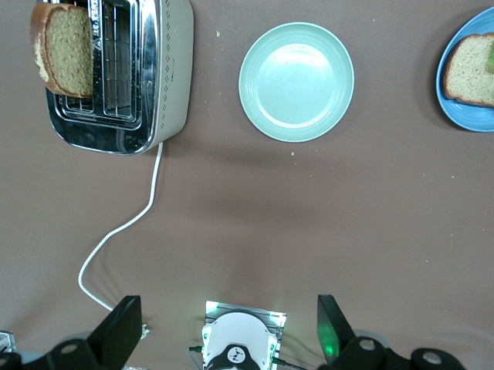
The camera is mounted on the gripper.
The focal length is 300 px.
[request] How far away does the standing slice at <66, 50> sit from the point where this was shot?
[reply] 35.7 cm.
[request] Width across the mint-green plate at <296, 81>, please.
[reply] 19.9 cm.
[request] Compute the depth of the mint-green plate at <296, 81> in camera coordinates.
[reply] 53.1 cm.
